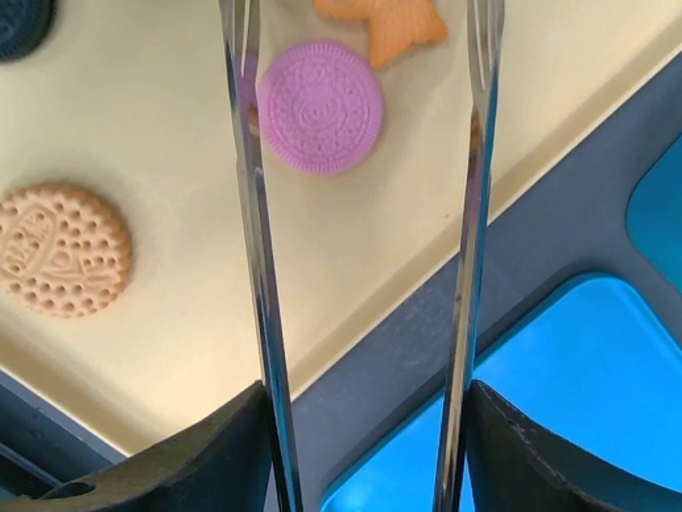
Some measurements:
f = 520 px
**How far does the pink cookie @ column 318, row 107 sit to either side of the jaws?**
Left by 0.019 m.

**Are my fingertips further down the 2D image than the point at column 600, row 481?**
No.

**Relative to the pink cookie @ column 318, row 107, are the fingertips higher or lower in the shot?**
Lower.

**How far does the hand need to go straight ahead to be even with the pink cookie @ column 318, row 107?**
0.096 m.

